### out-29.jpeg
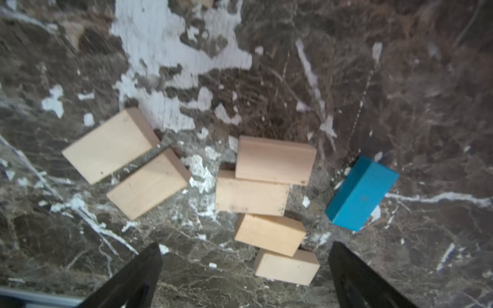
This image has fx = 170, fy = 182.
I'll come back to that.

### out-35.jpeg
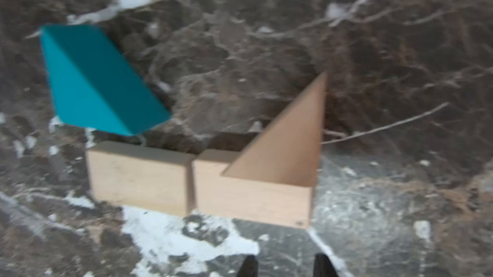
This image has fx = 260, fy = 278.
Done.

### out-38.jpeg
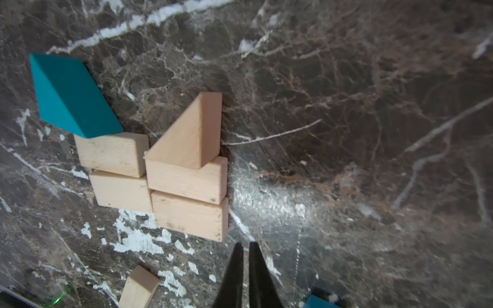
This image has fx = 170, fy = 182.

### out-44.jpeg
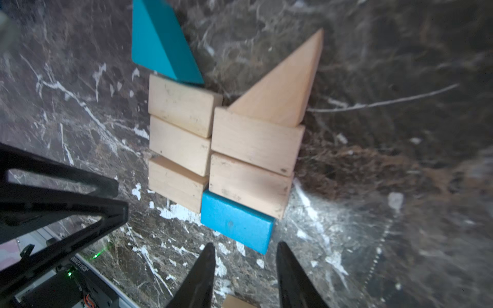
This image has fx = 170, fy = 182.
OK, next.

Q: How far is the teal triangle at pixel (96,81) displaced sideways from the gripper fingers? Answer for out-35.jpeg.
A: left by 8 cm
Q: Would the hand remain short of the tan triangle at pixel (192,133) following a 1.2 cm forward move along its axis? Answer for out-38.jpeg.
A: yes
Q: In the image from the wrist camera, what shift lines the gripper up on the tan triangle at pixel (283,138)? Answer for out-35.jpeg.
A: left by 0 cm; up by 4 cm
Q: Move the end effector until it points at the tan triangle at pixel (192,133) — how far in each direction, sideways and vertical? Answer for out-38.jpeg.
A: left by 3 cm; up by 5 cm
